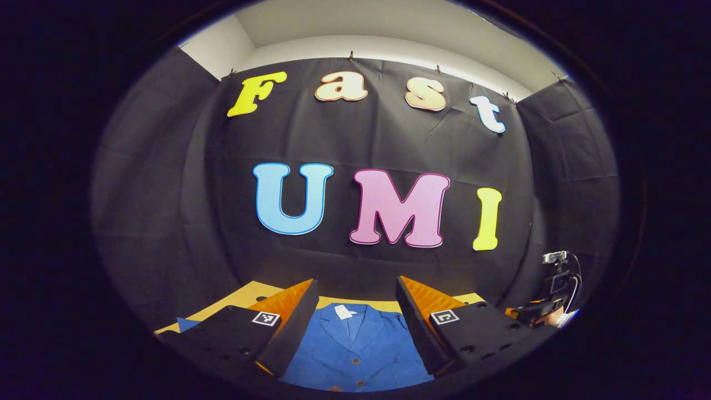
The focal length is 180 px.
The distance from the camera to the collar at x=349, y=319 is 51.9 centimeters.
The camera sees the point at x=292, y=279 at a depth of 69.3 centimeters.
The point at x=292, y=279 lies at a distance from the point at x=425, y=155 of about 80.7 centimeters.
A straight line from the point at x=424, y=296 to the point at x=490, y=269 would be 84.6 centimeters long.
The distance between the lens and the point at x=225, y=188 is 67.6 centimeters.
